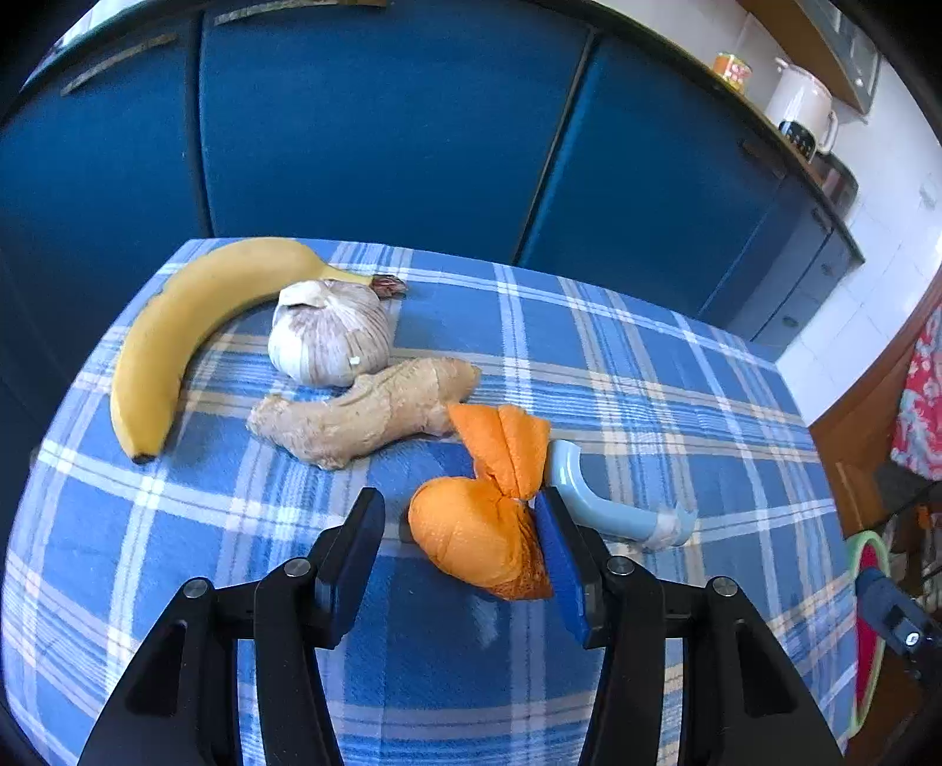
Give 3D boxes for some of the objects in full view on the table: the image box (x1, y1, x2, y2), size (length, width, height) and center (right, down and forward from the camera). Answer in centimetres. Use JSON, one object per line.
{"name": "garlic bulb", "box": [268, 279, 392, 387], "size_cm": [4.9, 4.1, 3.6], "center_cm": [-5.8, -1.6, 14.1]}
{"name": "ginger root", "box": [247, 358, 480, 470], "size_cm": [9.0, 2.7, 2.3], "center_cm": [-3.8, 1.3, 13.1]}

